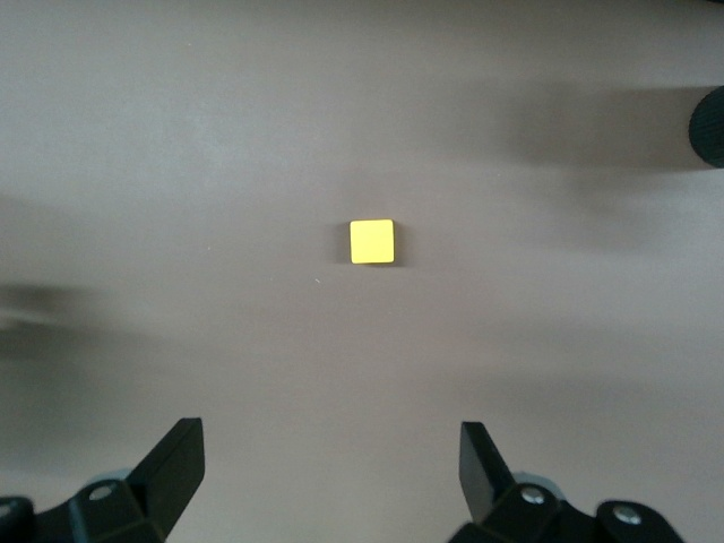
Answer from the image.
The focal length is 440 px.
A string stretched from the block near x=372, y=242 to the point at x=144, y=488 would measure 414 mm.
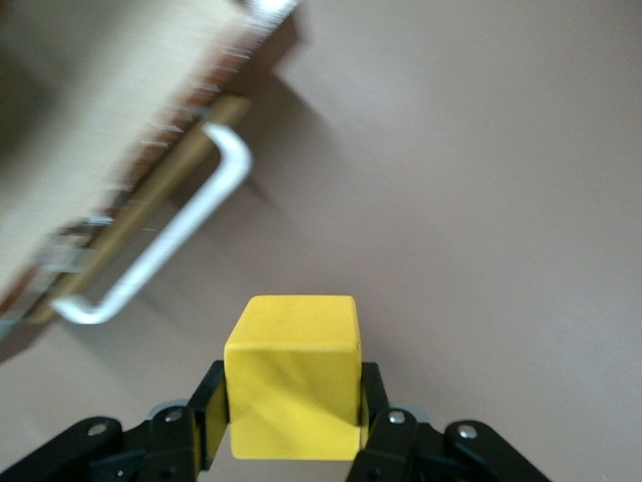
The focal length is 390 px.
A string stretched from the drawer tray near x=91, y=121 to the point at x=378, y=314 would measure 306 mm.
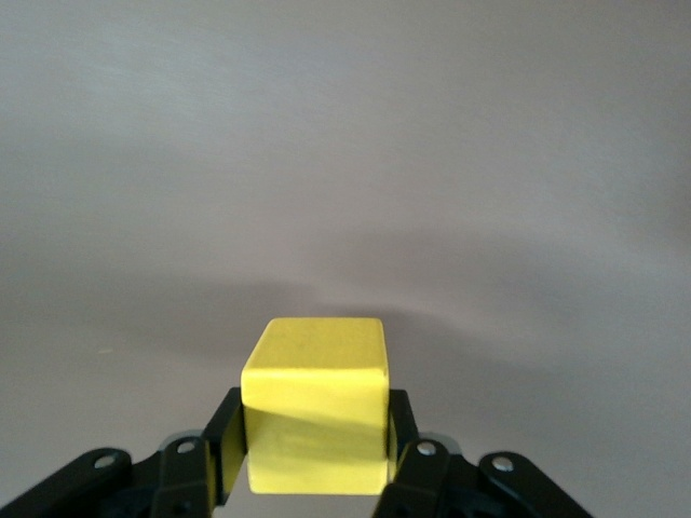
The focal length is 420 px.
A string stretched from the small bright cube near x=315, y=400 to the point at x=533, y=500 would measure 69 mm.
